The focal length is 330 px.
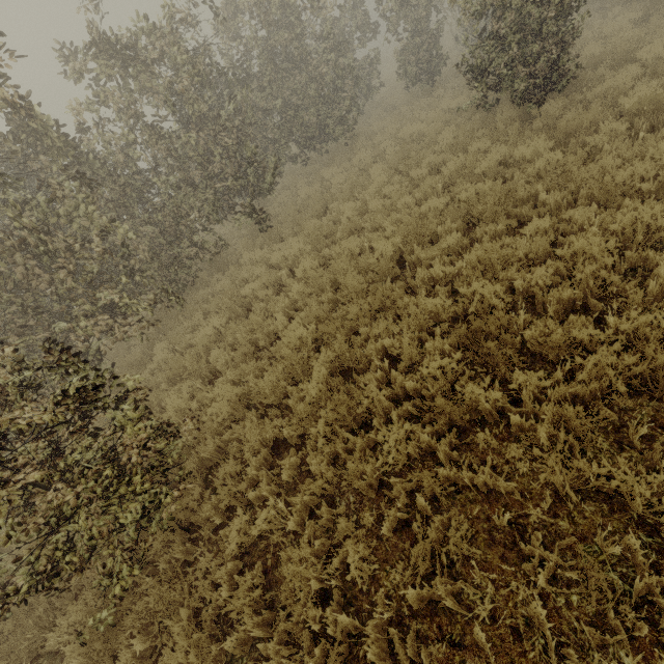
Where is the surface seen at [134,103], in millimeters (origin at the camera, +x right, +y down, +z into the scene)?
(-4576, -5297, 7688)

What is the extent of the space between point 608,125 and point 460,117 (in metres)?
4.80

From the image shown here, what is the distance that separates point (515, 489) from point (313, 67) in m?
14.9

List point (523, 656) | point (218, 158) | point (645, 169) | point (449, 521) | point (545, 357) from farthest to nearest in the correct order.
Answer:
point (218, 158)
point (645, 169)
point (545, 357)
point (449, 521)
point (523, 656)

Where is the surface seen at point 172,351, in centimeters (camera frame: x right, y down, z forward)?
(-414, 50, 862)

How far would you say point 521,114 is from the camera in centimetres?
873

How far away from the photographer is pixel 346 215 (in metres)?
8.94

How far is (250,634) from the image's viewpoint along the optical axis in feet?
11.0

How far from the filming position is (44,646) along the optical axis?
4410 mm

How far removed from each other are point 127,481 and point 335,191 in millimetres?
10291

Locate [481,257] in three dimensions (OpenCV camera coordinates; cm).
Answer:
(245, -121, 543)

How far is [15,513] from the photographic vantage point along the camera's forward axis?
12.7ft

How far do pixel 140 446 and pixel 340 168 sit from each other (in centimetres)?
1118

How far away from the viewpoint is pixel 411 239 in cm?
692

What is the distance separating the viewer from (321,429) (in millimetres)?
4230

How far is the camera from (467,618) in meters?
2.79

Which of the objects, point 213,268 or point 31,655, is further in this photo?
point 213,268

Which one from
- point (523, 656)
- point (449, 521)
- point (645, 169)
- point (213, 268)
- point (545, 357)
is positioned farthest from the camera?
point (213, 268)

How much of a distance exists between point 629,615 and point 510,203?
5.69 m

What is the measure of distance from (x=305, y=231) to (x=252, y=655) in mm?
8181

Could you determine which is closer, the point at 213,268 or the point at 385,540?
the point at 385,540

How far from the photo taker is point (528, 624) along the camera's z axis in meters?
2.68

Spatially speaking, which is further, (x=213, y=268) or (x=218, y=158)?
(x=213, y=268)
